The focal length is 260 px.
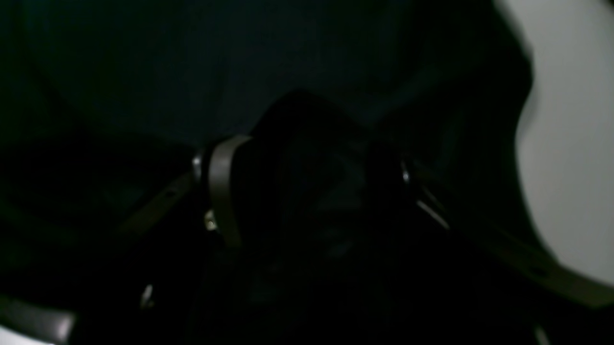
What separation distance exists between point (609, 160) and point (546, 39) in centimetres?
10.7

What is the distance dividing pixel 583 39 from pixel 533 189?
0.149 metres

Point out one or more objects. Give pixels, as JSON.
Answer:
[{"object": "T-shirt", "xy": [297, 58]}]

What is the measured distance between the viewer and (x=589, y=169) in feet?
0.633

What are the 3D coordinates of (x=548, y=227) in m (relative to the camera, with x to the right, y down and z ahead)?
(0.168, 0.038, 0.181)

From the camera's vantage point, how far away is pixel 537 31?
21.0 cm

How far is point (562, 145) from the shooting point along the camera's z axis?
7.65 inches

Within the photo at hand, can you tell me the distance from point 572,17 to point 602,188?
5.85 inches

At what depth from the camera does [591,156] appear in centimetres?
19.5

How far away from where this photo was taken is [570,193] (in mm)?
188

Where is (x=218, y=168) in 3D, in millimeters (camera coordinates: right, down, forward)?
(-27, -1, 80)

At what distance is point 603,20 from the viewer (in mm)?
225

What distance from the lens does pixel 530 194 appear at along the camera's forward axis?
0.597 feet

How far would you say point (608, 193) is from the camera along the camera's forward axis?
0.191 metres

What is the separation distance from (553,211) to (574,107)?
88mm
